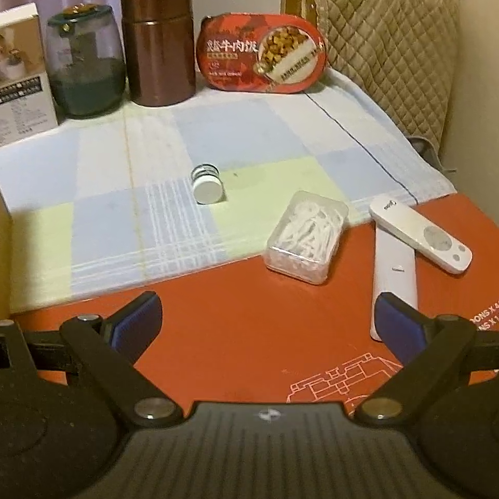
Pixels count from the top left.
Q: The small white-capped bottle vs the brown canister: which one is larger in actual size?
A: The brown canister.
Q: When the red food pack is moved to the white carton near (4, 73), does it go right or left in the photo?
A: Left.
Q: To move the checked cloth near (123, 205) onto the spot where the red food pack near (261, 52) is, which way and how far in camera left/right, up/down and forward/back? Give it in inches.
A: Right: 6 in, up: 10 in, forward: 8 in.
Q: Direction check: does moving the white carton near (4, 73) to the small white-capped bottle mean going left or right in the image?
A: Right.
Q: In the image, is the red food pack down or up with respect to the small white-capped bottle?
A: Up.
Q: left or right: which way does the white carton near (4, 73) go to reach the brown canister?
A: Right.
